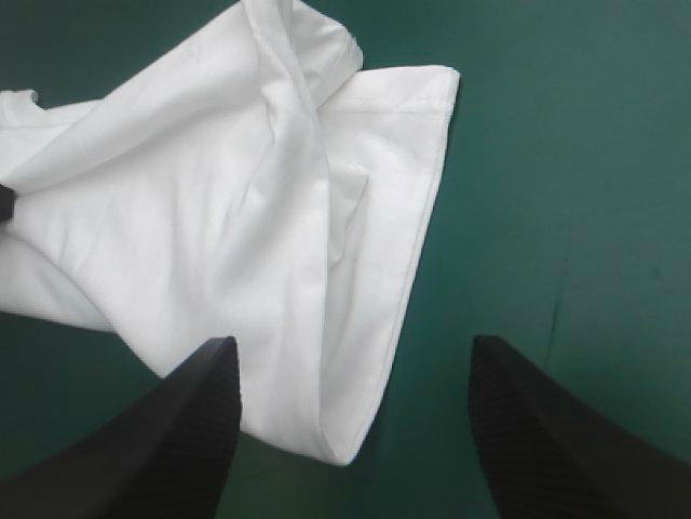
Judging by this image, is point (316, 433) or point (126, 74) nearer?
point (316, 433)

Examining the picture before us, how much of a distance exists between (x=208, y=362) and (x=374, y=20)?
22.9cm

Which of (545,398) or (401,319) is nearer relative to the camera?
(545,398)

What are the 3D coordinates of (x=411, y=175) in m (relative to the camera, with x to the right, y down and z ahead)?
(0.031, -0.027, 0.242)

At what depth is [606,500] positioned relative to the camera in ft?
0.204

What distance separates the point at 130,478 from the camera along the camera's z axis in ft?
0.222

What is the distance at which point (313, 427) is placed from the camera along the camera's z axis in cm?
20.8

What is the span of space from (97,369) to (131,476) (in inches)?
10.66

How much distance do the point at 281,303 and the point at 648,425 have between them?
0.461ft

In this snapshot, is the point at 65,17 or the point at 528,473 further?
the point at 65,17

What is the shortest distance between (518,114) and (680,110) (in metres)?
0.060

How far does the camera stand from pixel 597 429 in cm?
8.1

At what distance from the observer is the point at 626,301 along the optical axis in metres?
0.198

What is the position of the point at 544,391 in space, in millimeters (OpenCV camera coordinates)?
(34, 27, 92)

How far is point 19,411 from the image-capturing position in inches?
12.97

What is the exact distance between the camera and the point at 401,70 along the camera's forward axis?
25.9 cm

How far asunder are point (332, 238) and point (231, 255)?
0.043m

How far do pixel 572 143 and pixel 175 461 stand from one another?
0.196m

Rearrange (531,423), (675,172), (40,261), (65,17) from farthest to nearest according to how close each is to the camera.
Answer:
(65,17), (40,261), (675,172), (531,423)

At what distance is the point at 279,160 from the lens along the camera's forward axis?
0.208m

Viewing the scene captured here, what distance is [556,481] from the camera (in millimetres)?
77

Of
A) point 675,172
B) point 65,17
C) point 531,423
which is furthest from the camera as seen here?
point 65,17

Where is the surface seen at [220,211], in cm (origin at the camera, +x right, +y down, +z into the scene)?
(-5.4, -1.0, 23.2)
